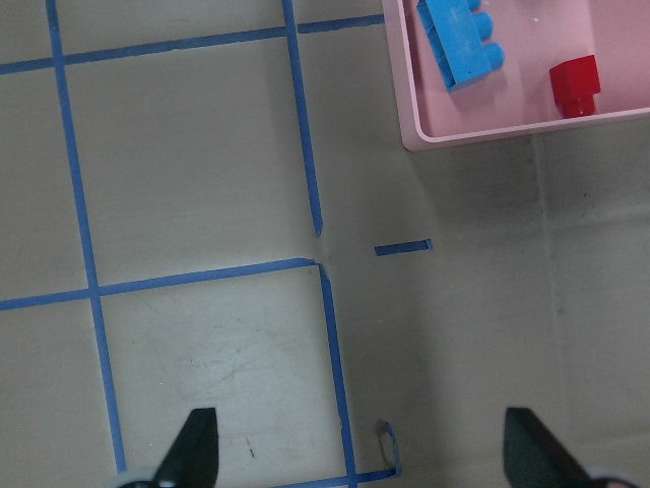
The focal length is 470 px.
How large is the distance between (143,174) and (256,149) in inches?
4.70

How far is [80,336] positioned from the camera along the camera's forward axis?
49.2 centimetres

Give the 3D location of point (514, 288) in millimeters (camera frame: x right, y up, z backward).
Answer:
(199, -45, -502)

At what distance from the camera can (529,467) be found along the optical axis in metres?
0.128

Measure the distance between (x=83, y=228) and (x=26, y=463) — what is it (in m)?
0.256

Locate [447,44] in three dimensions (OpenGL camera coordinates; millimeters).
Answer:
(117, 196, -459)

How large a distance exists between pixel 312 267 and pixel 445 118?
20.9 cm

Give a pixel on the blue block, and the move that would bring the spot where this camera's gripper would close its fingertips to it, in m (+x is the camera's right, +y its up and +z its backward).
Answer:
(463, 42), offset (0.120, 0.256, -0.298)

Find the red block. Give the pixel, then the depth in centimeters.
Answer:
(577, 84), 46.4 centimeters

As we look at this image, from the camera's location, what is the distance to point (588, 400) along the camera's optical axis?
1.667 feet

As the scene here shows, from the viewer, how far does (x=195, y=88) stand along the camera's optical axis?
19.17 inches

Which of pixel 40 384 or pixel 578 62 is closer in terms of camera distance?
pixel 578 62

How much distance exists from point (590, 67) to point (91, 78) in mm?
501

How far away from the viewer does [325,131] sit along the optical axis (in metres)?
0.492

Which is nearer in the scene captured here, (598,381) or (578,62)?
(578,62)

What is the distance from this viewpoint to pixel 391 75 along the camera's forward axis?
493 mm

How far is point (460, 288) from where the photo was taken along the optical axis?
0.501 m

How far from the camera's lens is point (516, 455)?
0.136 metres
